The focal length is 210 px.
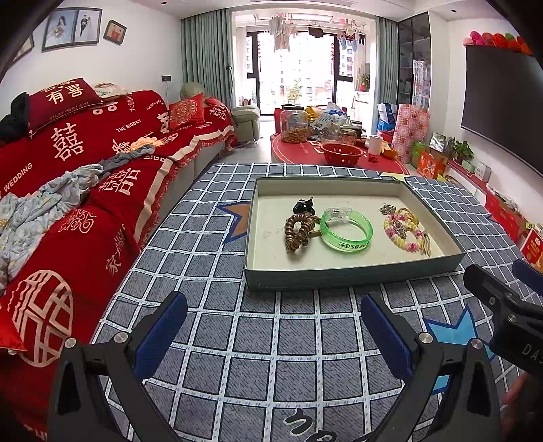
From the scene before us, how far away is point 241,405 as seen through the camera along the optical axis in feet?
0.402

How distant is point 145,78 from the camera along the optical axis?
62.24 inches

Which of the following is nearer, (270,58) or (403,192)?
(403,192)

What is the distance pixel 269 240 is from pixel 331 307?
11.9 cm

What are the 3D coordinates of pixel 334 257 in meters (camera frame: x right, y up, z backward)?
(0.073, -0.030, -0.245)

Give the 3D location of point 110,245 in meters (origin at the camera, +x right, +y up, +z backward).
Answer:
(-0.593, -0.045, -0.588)

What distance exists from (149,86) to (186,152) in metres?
1.614

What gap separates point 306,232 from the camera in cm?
25.7

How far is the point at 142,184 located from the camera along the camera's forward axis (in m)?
0.805

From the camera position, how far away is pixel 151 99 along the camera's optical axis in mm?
1505

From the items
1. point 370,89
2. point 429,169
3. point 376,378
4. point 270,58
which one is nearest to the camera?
point 376,378

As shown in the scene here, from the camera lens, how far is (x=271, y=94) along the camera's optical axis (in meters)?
3.801

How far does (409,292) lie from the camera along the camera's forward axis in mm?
199

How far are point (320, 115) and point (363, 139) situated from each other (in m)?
0.332

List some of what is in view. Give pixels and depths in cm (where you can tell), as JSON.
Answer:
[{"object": "brown coil hair tie", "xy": [297, 231]}, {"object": "shallow grey-green box tray", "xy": [353, 273], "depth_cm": 19.5}, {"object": "red-covered sofa", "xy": [107, 212], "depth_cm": 62.3}, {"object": "round red table", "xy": [294, 152], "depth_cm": 96.4}, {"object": "pastel bead bracelet", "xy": [403, 234]}, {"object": "green bangle", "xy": [345, 231]}]

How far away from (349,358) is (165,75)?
128.10 inches

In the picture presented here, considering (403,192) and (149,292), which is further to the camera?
(403,192)

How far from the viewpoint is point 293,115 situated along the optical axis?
48.17 inches
